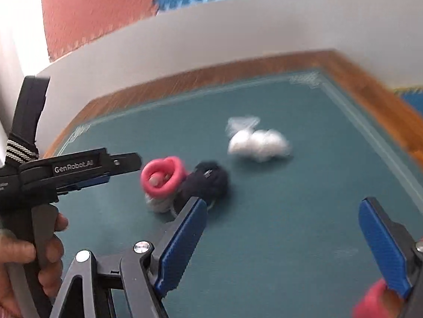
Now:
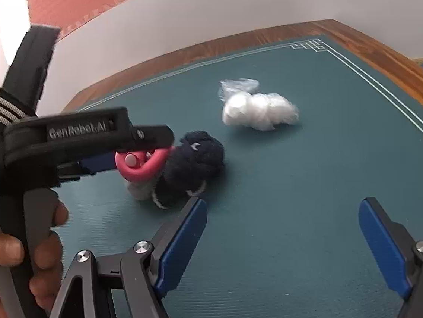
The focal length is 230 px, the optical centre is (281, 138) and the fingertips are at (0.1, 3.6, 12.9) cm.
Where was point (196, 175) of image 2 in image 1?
[208, 196]
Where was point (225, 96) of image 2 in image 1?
[230, 131]
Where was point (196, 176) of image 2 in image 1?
[208, 197]
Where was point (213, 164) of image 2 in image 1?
[222, 187]
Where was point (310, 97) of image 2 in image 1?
[303, 133]
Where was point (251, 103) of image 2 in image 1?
[251, 138]
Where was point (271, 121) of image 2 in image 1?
[268, 154]
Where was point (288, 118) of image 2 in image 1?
[282, 152]
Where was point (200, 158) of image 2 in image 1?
[212, 182]
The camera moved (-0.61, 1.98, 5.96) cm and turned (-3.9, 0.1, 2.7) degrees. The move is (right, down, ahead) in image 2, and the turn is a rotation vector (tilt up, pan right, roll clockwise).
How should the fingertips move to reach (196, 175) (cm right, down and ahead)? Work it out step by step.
Match in image 1: (208, 196)
Lens distortion: small
Corrected for the turn = (208, 196) rotated by (3.9, -0.1, -2.7) degrees = (211, 183)
Parallax in x = 211 - 196 = 15 px
Pixels from centre = 211 - 281 = -70 px
Depth = (focal length * move right - pixels from centre * move ahead) / parallax = (230 * (-0.61) - (-70) * 5.96) / 15 = (-140.3 - (-417.2)) / 15 = 276.9 / 15 = 18.5 cm
Right of the camera: about -7.2 cm
Down from the camera: about 3.2 cm
From the fingertips = (right, down, depth) - fingertips = (-7.2, 3.2, 18.5) - (0.1, 3.6, 12.9) = (-7.3, -0.4, 5.6) cm
Would the fingertips close on that exact spot? no
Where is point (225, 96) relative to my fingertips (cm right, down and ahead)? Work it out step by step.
Match in image 1: (230, 131)
Lens distortion: small
Corrected for the turn = (230, 131) rotated by (3.9, -0.1, -2.7) degrees = (229, 118)
Parallax in y = 118 - 96 = 22 px
Pixels from centre = 118 - 138 = -20 px
Depth = (focal length * move down - pixels from centre * move ahead) / parallax = (230 * 1.98 - (-20) * 5.96) / 22 = (455.4 - (-119.2)) / 22 = 574.6 / 22 = 26.1 cm
Right of the camera: about -6.6 cm
Down from the camera: about -4.9 cm
From the fingertips = (right, down, depth) - fingertips = (-6.6, -4.9, 26.1) - (0.1, 3.6, 12.9) = (-6.7, -8.5, 13.2) cm
Would the fingertips close on that exact spot? no
